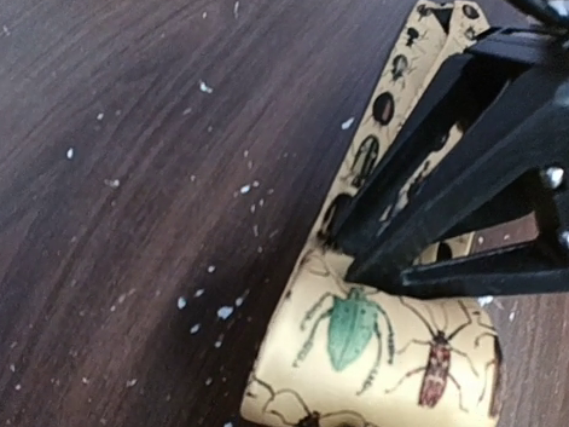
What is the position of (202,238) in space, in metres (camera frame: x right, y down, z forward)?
(-0.031, 0.009, 0.149)

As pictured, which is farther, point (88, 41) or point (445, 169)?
point (88, 41)

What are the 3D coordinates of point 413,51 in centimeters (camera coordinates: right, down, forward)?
(7.7, -10.0, 22.7)

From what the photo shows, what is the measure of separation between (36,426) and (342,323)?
109 millimetres

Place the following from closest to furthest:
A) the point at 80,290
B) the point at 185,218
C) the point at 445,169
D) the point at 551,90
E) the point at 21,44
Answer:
the point at 551,90 < the point at 445,169 < the point at 80,290 < the point at 185,218 < the point at 21,44

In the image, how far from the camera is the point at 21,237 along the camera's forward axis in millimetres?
133

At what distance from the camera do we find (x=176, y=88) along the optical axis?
0.580ft

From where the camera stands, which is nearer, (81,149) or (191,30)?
(81,149)

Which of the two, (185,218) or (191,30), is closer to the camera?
(185,218)

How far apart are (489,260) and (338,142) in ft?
0.316

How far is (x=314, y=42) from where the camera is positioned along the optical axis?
209 mm

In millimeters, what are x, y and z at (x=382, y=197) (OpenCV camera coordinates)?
(32, -5, 130)

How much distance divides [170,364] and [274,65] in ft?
0.476

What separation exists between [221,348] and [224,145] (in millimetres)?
82

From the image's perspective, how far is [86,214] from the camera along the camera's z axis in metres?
0.143

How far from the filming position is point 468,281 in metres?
0.103

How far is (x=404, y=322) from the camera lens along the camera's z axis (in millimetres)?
91

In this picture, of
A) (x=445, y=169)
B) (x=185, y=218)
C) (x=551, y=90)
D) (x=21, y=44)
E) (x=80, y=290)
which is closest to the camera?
(x=551, y=90)

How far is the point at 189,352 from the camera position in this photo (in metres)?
0.130

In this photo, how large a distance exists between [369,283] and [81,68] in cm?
16.3

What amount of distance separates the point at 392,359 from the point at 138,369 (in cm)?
8.6

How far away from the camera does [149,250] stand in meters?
0.142

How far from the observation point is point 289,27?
8.32 inches
